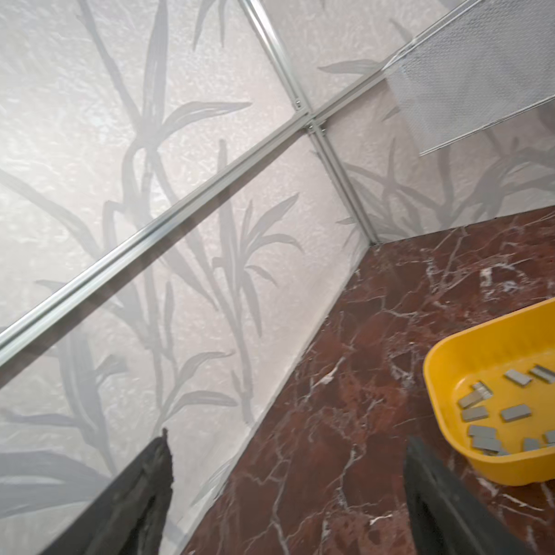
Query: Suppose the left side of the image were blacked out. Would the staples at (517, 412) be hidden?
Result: no
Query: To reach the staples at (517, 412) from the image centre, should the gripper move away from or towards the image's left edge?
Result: away from
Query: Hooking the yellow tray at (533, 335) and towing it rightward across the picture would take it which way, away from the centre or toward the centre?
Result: away from the centre
